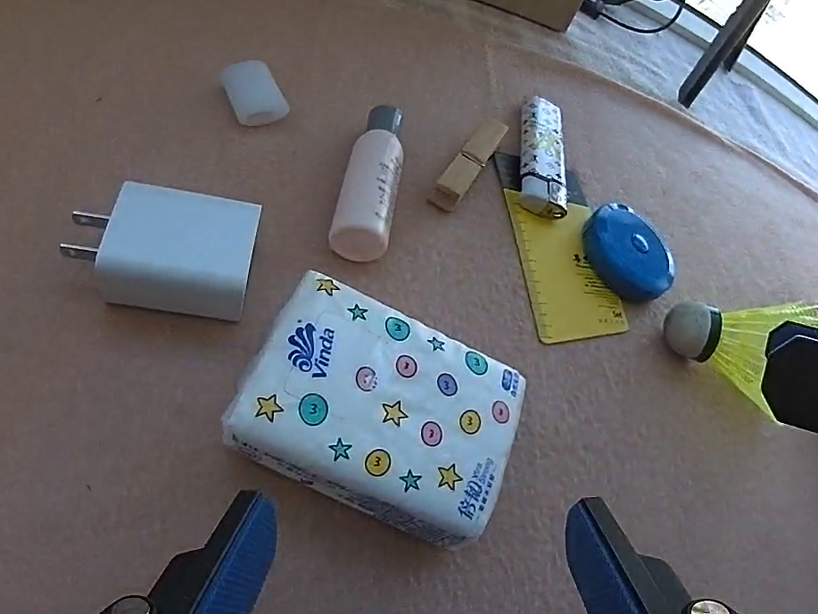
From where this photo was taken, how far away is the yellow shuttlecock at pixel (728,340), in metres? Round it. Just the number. 0.22
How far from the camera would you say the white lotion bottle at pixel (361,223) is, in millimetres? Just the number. 177
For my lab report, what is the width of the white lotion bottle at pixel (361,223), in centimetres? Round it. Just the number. 2
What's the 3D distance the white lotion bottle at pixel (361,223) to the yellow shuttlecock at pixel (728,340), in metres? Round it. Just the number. 0.17
